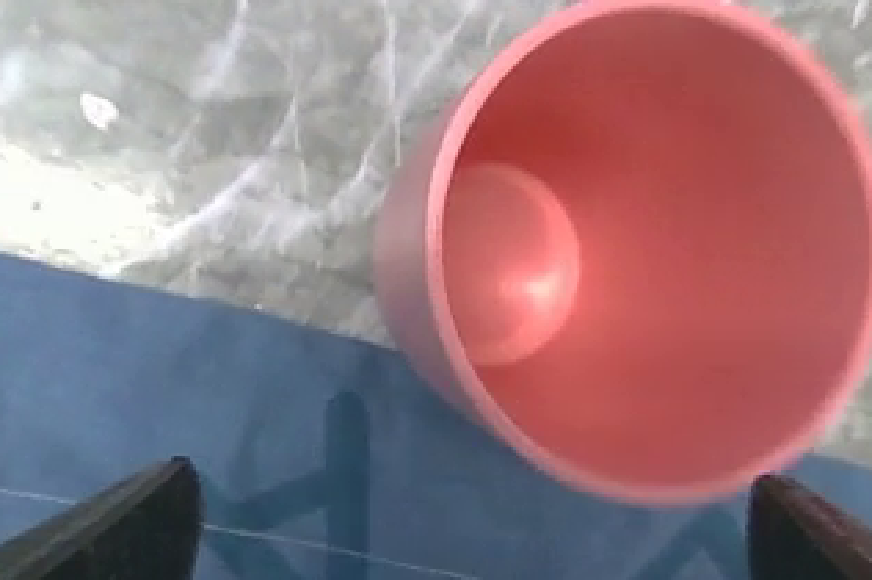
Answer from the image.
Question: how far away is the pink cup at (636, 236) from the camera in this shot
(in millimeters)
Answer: I'd estimate 244 mm.

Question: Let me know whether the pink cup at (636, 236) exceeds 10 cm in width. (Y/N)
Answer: N

